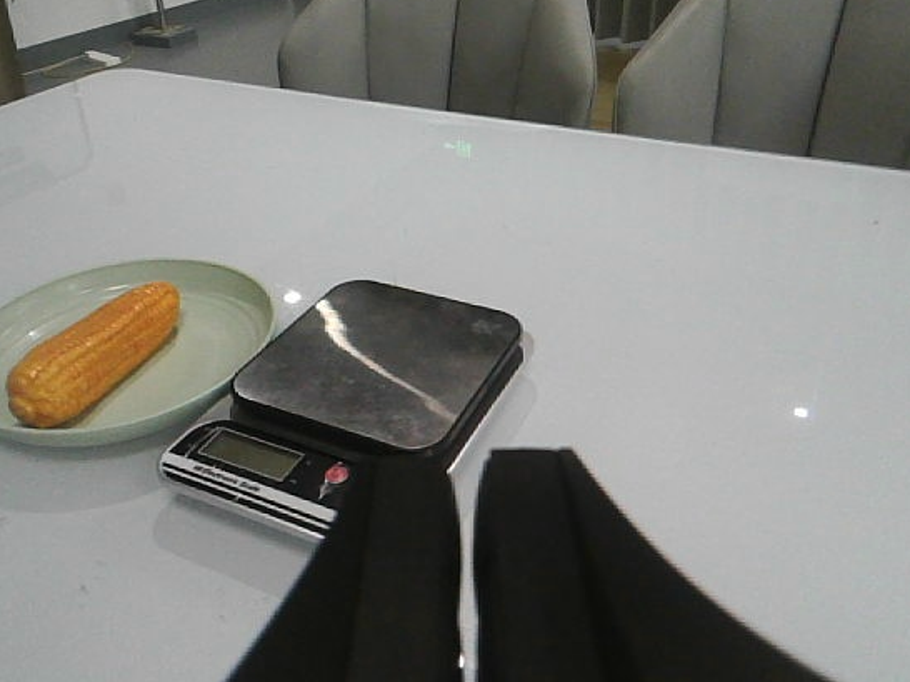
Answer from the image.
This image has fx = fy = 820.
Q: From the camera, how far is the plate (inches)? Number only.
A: 23.1
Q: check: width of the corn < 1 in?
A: No.
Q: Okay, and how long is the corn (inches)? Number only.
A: 4.9
